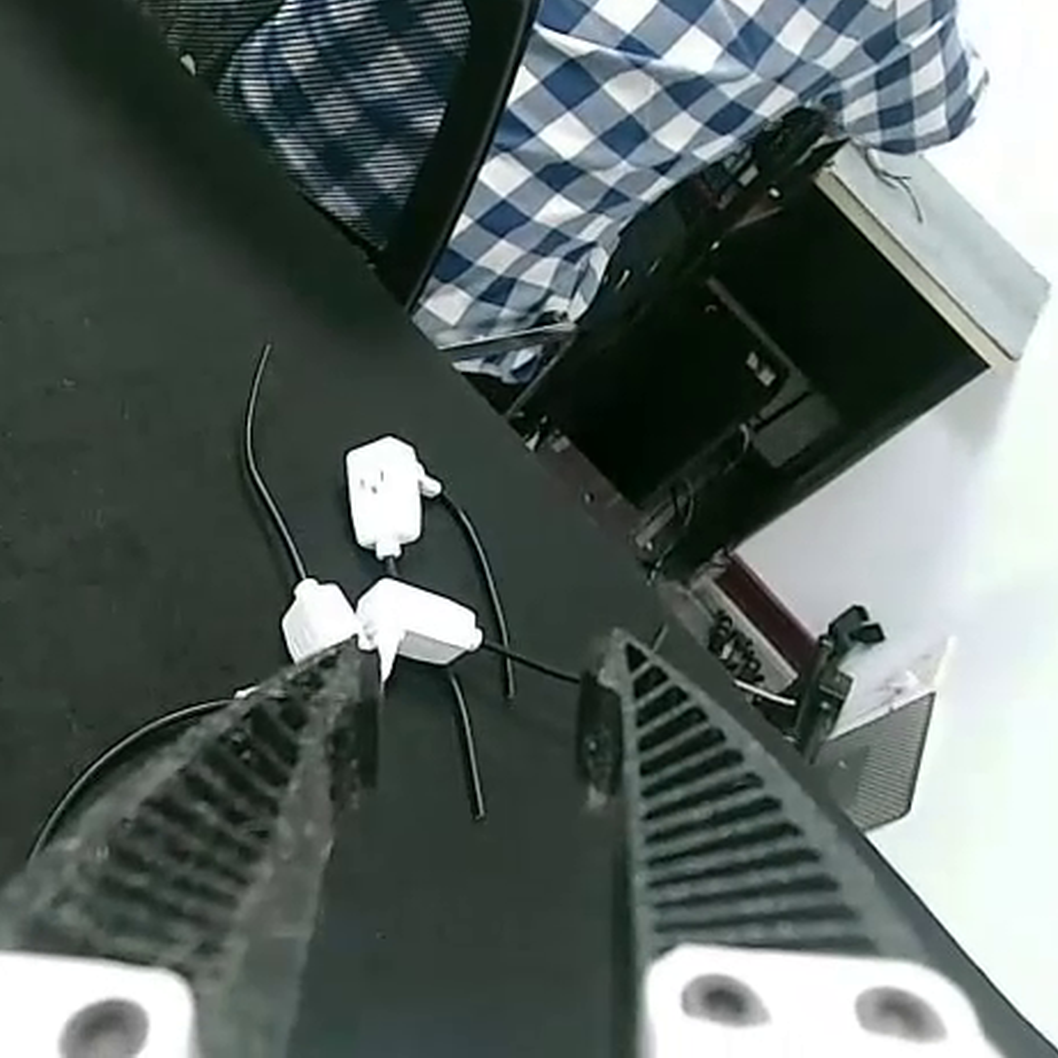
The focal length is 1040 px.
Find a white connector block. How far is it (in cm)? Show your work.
Pixel: (391, 483)
Edge pixels: (383, 440), (404, 545)
Size in the image = √((404 − 383)² + (545 − 440)²) = 107 px
True size ≈ 5.3 cm
Depth = focal length × true size / size in the image = 1040 × 5.3 / 107 = 51.5 cm
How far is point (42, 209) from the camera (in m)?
0.501
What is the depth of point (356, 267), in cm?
61.4
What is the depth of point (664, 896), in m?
0.085
